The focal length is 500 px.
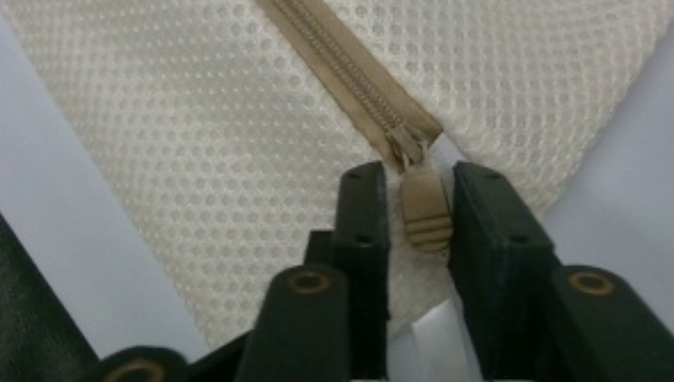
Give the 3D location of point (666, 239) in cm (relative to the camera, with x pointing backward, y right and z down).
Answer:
(-11.9, 8.3, 1.2)

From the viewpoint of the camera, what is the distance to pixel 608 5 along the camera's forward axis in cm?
10.8

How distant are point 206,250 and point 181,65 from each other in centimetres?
4.7

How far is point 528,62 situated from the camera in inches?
4.21

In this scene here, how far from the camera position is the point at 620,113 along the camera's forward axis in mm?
122

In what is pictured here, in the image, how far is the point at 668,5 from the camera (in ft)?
0.344

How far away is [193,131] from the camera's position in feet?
0.423

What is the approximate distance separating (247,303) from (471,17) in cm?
8.6

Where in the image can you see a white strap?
[442,378]

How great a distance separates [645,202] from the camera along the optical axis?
12.1 centimetres

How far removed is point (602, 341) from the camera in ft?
0.183

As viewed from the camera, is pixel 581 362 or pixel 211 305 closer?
pixel 581 362

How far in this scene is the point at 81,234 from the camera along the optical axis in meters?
0.164

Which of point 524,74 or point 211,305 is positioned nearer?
point 524,74

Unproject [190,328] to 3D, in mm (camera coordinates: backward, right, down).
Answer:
(-153, -43, 41)

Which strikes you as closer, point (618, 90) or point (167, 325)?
point (618, 90)

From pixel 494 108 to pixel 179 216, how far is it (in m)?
0.082

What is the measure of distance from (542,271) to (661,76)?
0.293ft
